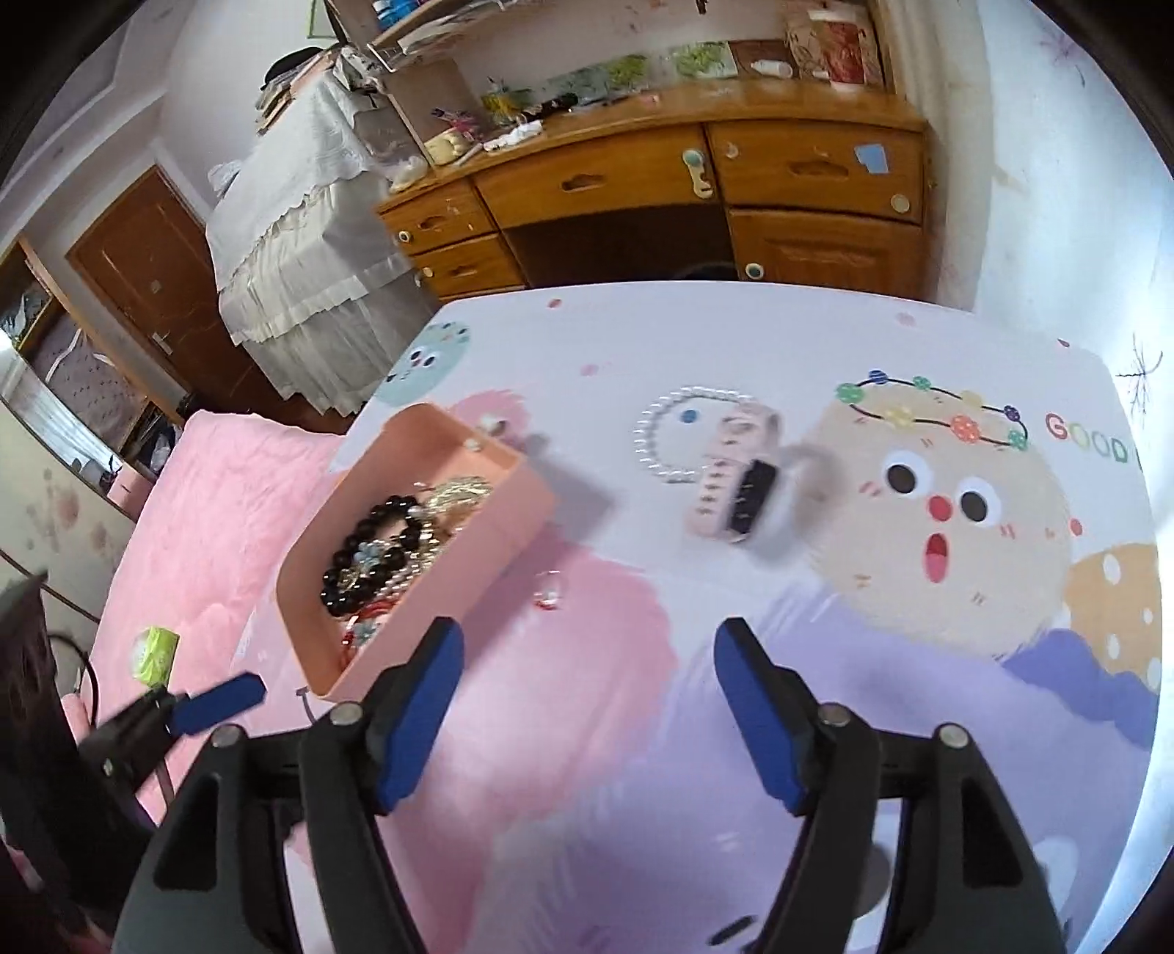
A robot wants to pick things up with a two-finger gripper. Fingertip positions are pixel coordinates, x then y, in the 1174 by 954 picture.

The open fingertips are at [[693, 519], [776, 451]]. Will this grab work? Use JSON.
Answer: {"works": false, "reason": "too_narrow"}

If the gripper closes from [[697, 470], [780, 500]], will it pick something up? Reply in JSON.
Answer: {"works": true}

